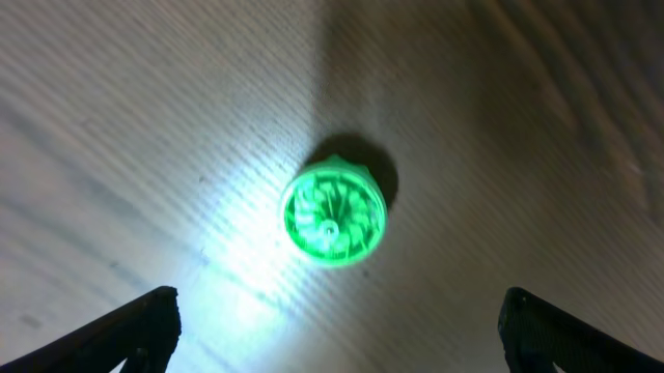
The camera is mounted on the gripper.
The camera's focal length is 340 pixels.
1. I need to know: is the spot at pixel (82, 307) nearer the camera than the spot at pixel (116, 95) is? (Y/N)
N.
2. Kindly provide the distance between the spot at pixel (82, 307) and the spot at pixel (151, 64). Use centimeters.
Roughly 16.8cm.
3. In this image, which is closer: the spot at pixel (84, 81) or the spot at pixel (285, 324)?
The spot at pixel (84, 81).
4. Tell me the distance from the viewpoint to the spot at pixel (337, 123). Use centimeters.
Roughly 17.0cm.
